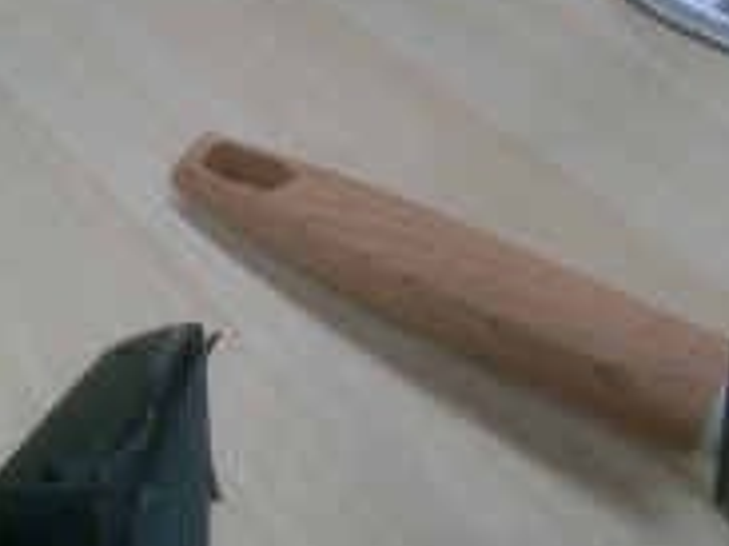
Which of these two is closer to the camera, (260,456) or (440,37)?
(260,456)

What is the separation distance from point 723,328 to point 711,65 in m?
0.082

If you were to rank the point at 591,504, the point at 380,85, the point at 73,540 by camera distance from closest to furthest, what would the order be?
the point at 73,540 < the point at 591,504 < the point at 380,85

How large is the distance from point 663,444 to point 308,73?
4.88 inches

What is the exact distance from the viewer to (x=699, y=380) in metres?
0.139

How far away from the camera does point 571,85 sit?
21.7cm

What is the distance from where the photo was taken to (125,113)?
0.696 ft

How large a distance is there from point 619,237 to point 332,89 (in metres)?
0.079

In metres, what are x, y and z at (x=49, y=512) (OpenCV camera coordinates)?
(-0.024, 0.018, 0.064)

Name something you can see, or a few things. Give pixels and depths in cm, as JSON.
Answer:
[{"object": "handle", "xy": [460, 280], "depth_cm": 15.6}]

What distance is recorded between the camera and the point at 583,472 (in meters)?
0.153

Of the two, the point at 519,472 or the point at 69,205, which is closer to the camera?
the point at 519,472

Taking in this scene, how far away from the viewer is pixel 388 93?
8.49 inches

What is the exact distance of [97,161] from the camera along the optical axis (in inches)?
7.99

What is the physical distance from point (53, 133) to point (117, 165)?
0.020 metres

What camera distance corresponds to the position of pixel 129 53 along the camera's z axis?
0.226 metres

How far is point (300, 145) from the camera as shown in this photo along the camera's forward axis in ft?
0.672

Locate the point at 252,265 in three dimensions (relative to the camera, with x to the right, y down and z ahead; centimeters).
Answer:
(-2.3, -0.2, 18.3)
